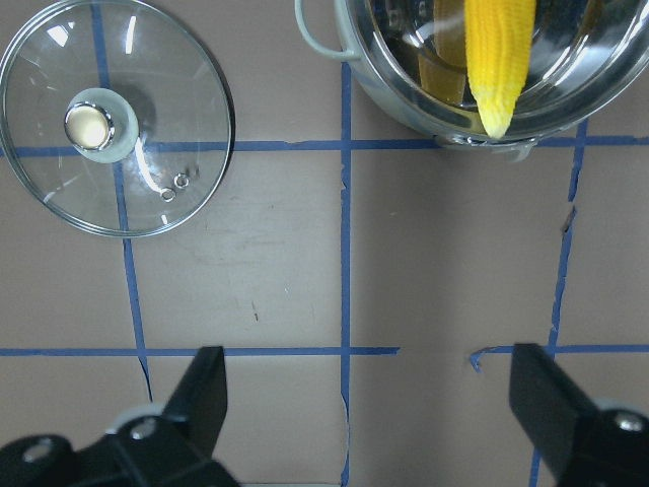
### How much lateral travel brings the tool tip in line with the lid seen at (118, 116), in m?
left 0.209

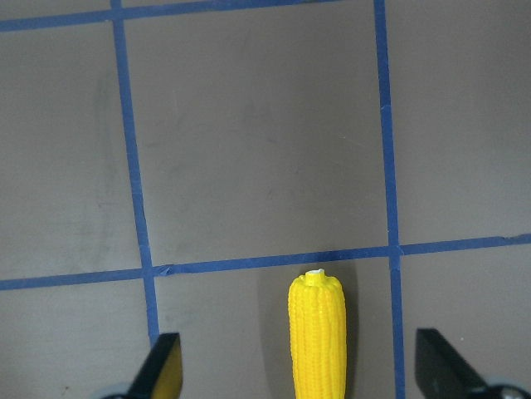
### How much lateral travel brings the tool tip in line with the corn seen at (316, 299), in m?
right 0.028

